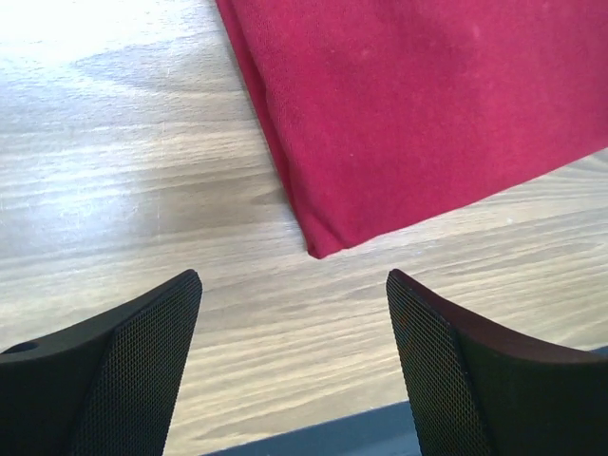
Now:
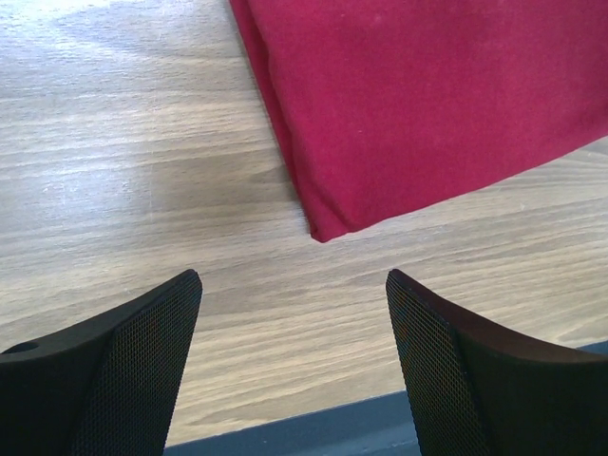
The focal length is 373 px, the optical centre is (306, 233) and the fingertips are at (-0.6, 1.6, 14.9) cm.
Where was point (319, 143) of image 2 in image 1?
[314, 167]
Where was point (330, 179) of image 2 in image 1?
[324, 199]
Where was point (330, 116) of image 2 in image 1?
[323, 142]
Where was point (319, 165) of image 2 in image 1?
[314, 187]
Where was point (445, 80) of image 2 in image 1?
[428, 107]
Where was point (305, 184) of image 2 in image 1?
[301, 205]
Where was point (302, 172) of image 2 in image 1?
[298, 194]
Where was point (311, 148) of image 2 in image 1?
[306, 171]
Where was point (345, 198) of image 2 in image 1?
[339, 216]
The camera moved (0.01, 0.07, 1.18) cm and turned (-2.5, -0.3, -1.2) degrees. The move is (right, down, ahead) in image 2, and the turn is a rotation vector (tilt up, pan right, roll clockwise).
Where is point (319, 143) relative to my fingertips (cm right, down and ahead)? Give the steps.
In image 1: (314, 167)
Lens distortion: small
With the camera's turn undone = (314, 167) rotated by (2.5, 0.3, 1.2) degrees = (318, 150)
Disparity in y = 150 - 143 = 7 px, too small to triangulate
Depth ≈ 17.2 cm
Right of the camera = (x - centre x) · depth / focal length = (319 - 306) · 17.2 / 373 = 0.6 cm
Down from the camera = (y - centre y) · depth / focal length = (143 - 233) · 17.2 / 373 = -4.2 cm
Offset = (right, down, depth) - fingertips = (0.6, -4.2, 17.2) - (-0.6, 1.6, 14.9) = (1.2, -5.8, 2.3) cm
Between the fingers? no
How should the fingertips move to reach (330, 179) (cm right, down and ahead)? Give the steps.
In image 1: (324, 199)
Lens distortion: small
With the camera's turn undone = (324, 199) rotated by (2.5, 0.3, 1.2) degrees = (327, 183)
Disparity in y = 183 - 179 = 4 px, too small to triangulate
Depth ≈ 17.9 cm
Right of the camera = (x - centre x) · depth / focal length = (330 - 306) · 17.9 / 373 = 1.2 cm
Down from the camera = (y - centre y) · depth / focal length = (179 - 233) · 17.9 / 373 = -2.6 cm
Offset = (right, down, depth) - fingertips = (1.2, -2.6, 17.9) - (-0.6, 1.6, 14.9) = (1.8, -4.2, 3.0) cm
Between the fingers? no
